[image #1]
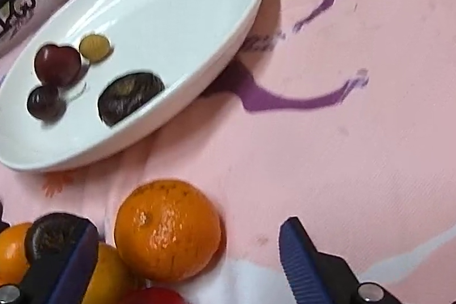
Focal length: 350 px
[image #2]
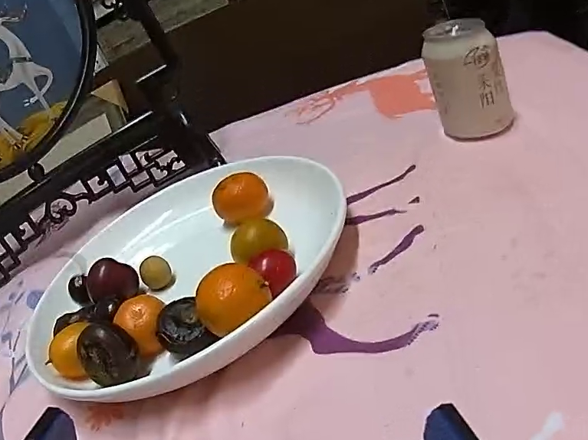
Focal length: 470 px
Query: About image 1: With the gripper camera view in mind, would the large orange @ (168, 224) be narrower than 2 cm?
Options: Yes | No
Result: No
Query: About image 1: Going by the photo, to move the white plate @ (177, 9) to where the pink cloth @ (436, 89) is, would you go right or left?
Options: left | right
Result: right
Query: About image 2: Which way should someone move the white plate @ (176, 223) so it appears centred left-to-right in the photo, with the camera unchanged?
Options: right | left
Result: right
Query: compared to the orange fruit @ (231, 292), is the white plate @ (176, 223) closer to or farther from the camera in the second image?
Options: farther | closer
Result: farther
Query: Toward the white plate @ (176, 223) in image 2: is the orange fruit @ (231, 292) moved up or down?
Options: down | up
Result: up
